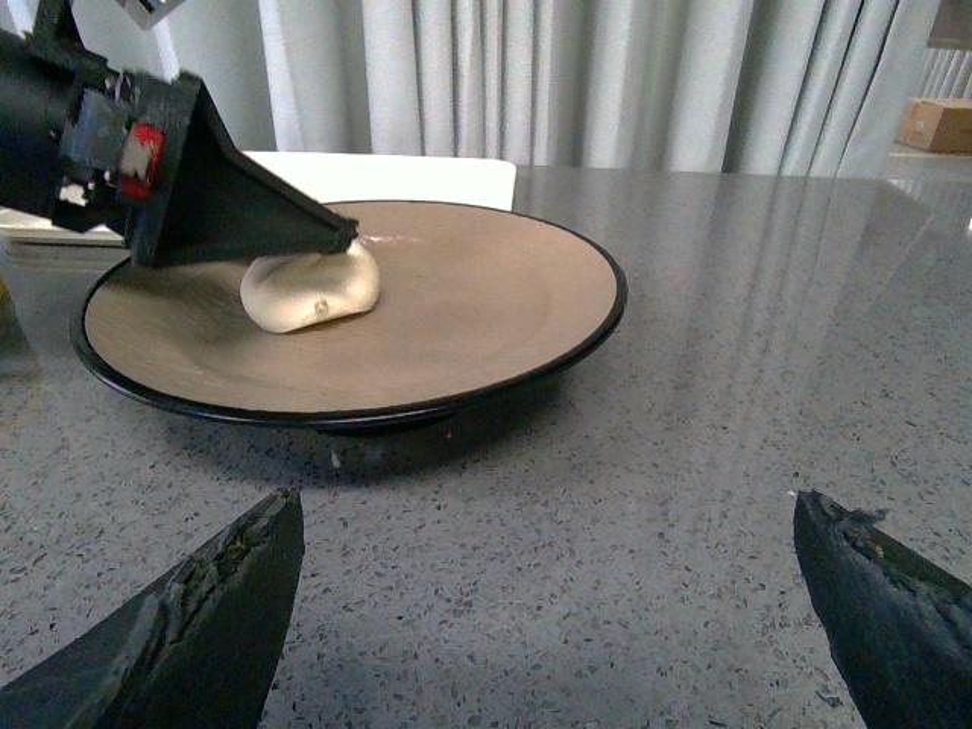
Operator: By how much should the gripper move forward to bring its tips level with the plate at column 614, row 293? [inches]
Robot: 5.8 inches
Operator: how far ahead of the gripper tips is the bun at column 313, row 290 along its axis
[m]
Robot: 0.161 meters
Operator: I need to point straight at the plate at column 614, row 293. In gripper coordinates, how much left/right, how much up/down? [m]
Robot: Right: 0.042 meters, down: 0.023 meters
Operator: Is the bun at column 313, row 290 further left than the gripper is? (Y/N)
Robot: Y
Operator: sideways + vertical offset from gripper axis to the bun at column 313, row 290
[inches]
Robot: Left: 3.2 inches, down: 1.1 inches
